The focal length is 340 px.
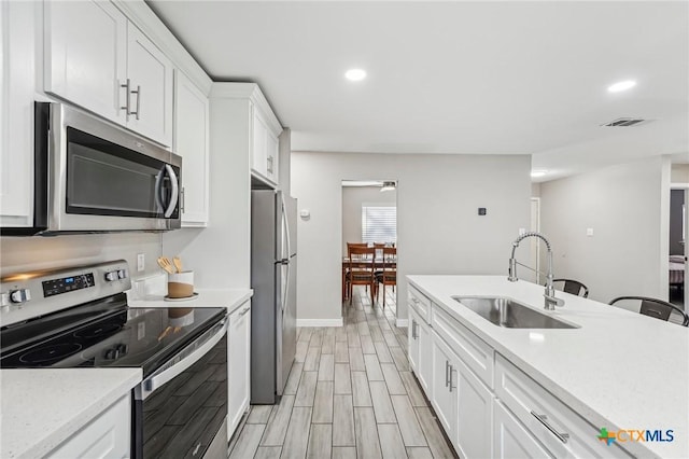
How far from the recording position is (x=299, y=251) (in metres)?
4.68

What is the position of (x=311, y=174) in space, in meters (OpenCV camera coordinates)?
(-0.45, -0.77, 4.69)

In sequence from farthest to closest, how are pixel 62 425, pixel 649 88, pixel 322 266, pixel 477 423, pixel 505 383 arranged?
pixel 322 266
pixel 649 88
pixel 477 423
pixel 505 383
pixel 62 425

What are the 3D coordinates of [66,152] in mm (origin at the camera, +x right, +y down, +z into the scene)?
(-904, -250, 1103)

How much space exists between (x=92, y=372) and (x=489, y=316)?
2.20 meters

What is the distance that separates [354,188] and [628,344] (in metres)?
7.27

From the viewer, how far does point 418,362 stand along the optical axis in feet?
9.22

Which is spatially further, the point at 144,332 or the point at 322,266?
the point at 322,266

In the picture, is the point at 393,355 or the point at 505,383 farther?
the point at 393,355

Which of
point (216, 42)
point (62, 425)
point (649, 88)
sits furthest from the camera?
point (649, 88)

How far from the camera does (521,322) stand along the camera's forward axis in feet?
7.01

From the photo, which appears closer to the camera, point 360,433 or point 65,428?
point 65,428

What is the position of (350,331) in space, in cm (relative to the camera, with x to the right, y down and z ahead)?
(8, 134, 448)

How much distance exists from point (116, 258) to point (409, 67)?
213 cm

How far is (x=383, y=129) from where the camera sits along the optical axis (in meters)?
3.67

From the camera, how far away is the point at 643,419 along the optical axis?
2.65ft

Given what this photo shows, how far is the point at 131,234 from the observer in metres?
2.02

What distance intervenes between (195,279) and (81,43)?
5.19ft

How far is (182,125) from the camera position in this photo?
2.03 m

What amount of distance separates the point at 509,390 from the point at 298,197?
12.3 ft

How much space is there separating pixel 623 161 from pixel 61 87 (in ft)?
23.1

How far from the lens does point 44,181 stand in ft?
3.48

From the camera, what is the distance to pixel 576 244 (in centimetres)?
674
